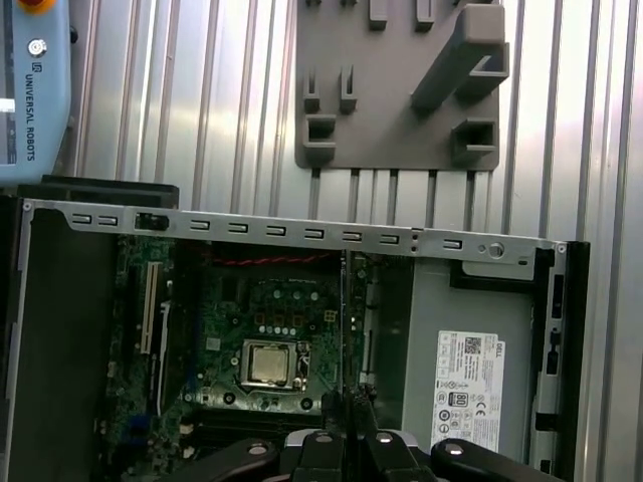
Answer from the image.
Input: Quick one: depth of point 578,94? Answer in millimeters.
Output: Maybe 409 mm.
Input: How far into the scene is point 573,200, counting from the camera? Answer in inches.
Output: 16.0 in from the camera.
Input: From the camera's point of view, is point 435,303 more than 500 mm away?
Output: No
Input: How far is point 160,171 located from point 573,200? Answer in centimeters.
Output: It's about 42.2 cm.
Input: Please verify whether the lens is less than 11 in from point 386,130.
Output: No
